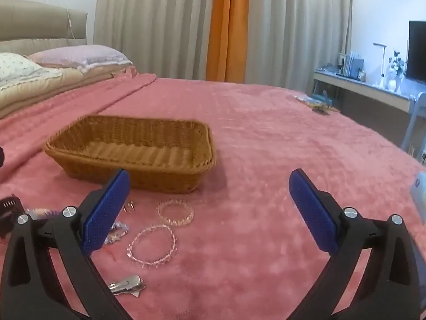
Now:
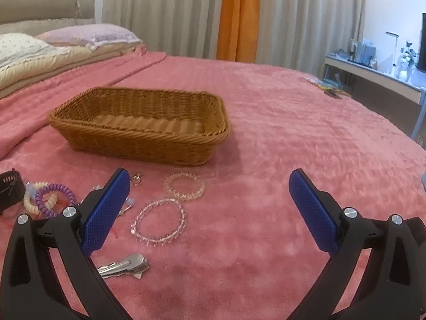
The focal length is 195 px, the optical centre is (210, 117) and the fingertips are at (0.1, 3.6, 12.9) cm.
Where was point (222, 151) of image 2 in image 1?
[210, 178]
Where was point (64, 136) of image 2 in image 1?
[60, 164]
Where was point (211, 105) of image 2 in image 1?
[199, 133]
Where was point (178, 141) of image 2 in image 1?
[168, 172]
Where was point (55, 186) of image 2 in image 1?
[54, 213]
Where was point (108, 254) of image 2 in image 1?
[108, 275]
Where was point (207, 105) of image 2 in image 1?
[195, 133]
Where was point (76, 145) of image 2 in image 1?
[71, 172]
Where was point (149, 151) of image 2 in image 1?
[141, 180]
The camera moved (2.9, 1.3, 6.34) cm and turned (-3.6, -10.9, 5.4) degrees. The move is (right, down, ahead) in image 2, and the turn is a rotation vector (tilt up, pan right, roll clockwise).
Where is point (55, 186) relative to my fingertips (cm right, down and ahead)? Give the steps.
Match in image 1: (54, 213)
Lens distortion: too large to triangulate
Depth ≈ 16.6 cm
Right of the camera ≈ -18.4 cm
Down from the camera ≈ 8.2 cm
Offset = (right, down, depth) - fingertips = (-18.4, 8.2, 16.6) - (0.1, 3.6, 12.9) = (-18.5, 4.6, 3.7) cm
Is that point where the fingertips would close? no
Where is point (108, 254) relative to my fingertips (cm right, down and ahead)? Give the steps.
Match in image 1: (108, 275)
Lens distortion: too large to triangulate
Depth ≈ 12.6 cm
Right of the camera ≈ -9.3 cm
Down from the camera ≈ 12.4 cm
Offset = (right, down, depth) - fingertips = (-9.3, 12.4, 12.6) - (0.1, 3.6, 12.9) = (-9.4, 8.8, -0.3) cm
Is that point where the fingertips would close? no
